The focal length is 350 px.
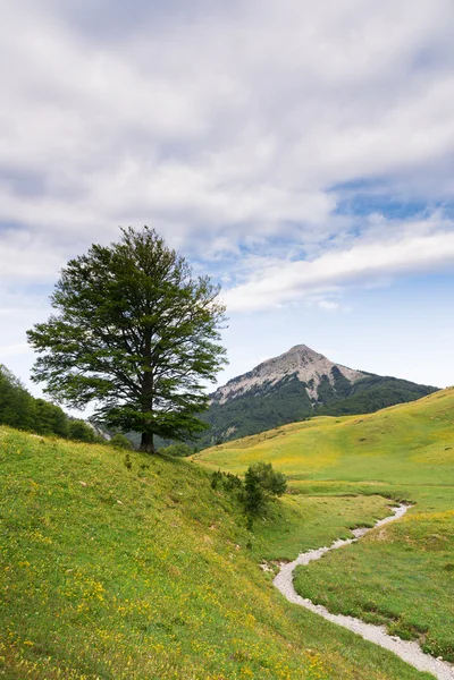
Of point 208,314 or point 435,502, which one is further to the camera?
point 435,502

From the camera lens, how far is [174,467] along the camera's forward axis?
33875mm

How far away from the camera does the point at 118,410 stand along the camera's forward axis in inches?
1254

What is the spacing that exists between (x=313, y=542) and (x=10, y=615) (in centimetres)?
3048

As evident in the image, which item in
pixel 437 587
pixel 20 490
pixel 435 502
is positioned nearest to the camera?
pixel 20 490

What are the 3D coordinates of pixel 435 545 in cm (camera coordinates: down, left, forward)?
(1807, -1827, 3045)

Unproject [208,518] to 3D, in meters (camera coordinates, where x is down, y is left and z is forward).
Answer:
(15.20, 1.59, 29.52)

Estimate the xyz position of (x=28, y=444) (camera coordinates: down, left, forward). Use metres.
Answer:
(7.44, 14.04, 24.61)

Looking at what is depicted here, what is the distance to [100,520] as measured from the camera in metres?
19.6

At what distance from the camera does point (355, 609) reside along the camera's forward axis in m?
20.7

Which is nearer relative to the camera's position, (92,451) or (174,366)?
(92,451)

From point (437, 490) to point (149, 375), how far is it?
55.5m

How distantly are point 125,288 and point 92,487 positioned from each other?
18.6 meters

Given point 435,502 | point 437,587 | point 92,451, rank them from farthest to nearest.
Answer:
point 435,502
point 92,451
point 437,587

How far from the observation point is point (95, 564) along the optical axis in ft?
50.4

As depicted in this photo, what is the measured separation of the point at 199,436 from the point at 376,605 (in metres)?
20.1

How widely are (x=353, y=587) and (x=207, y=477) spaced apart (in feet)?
57.3

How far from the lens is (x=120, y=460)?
96.0 ft

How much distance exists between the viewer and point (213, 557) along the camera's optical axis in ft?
72.1

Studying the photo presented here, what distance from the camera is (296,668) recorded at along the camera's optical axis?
42.5ft

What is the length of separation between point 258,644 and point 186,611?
3.13 m

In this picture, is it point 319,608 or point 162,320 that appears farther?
point 162,320

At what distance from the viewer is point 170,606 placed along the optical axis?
47.3 feet
